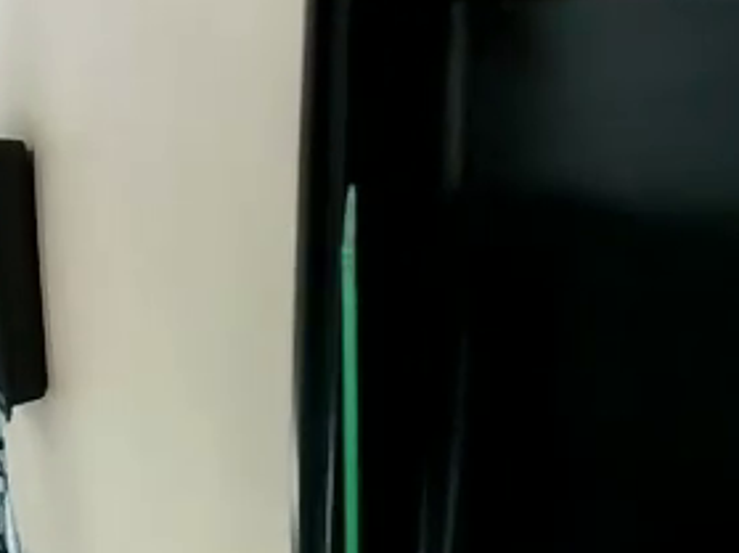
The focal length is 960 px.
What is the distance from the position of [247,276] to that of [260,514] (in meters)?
0.079

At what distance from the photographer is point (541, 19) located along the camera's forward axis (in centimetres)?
17.4

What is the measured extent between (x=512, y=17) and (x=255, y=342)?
15.4 centimetres

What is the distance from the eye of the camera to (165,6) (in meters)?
0.349

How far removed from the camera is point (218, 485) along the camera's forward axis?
33.8 cm

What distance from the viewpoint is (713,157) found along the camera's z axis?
0.468 ft

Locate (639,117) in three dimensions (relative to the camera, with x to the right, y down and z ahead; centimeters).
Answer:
(4.6, -2.8, 15.6)

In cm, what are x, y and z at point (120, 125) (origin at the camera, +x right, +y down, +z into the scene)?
(-10.9, -6.9, 40.7)

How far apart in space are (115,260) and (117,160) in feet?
0.156

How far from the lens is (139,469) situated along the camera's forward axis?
42.1 centimetres

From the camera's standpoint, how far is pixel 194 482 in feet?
1.179

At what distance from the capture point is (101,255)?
44.2 cm

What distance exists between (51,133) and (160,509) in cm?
24.1

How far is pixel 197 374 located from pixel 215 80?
0.108 metres

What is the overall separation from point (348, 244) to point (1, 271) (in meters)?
0.431

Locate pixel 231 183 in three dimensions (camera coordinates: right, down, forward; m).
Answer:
(-0.045, -0.031, 0.306)

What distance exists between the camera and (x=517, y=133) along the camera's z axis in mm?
183

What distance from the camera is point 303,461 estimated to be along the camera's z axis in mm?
203
